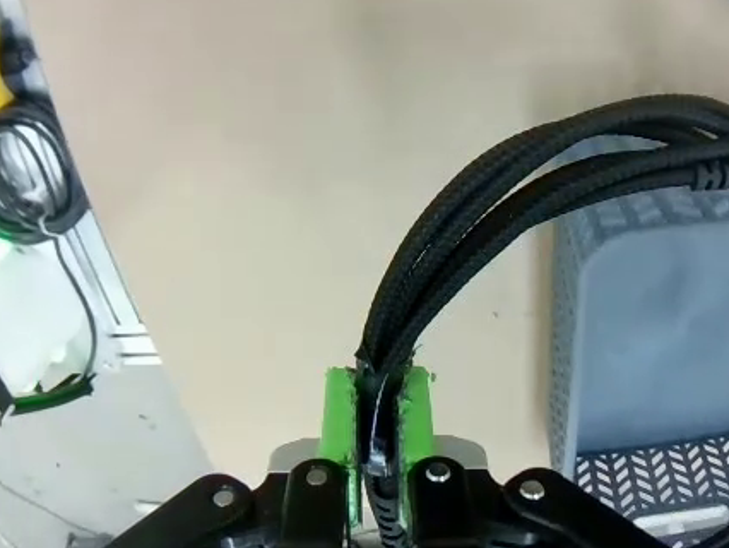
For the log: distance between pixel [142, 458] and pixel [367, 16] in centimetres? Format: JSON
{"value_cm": 212.3}
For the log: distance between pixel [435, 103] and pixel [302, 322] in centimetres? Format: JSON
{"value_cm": 18.5}
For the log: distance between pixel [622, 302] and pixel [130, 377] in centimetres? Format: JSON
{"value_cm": 174.8}
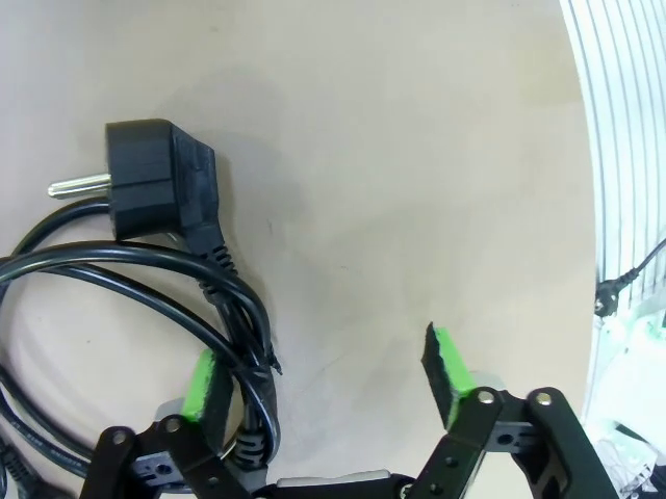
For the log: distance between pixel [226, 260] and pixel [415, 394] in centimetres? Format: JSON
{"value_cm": 11.3}
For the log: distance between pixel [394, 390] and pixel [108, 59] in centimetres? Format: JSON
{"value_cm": 18.8}
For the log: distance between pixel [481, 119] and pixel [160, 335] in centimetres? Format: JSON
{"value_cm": 15.9}
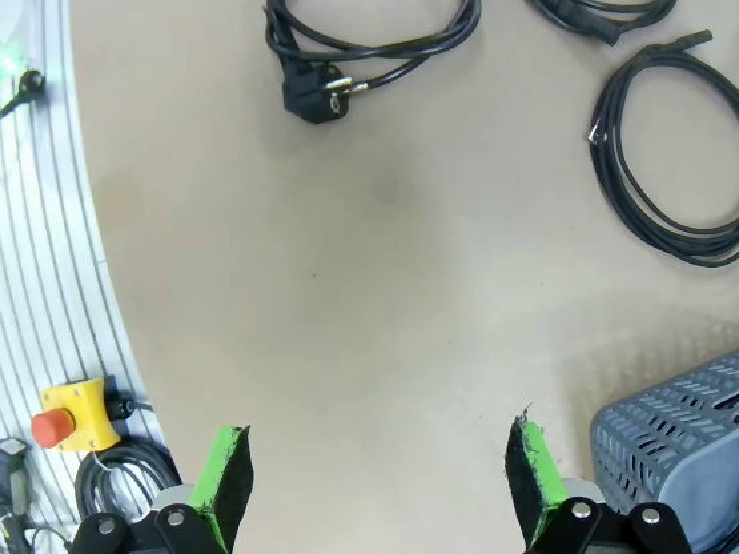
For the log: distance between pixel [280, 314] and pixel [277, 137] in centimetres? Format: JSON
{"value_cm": 12.2}
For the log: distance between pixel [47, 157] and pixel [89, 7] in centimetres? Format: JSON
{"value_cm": 22.7}
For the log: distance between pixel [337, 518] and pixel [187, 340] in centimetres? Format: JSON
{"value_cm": 17.1}
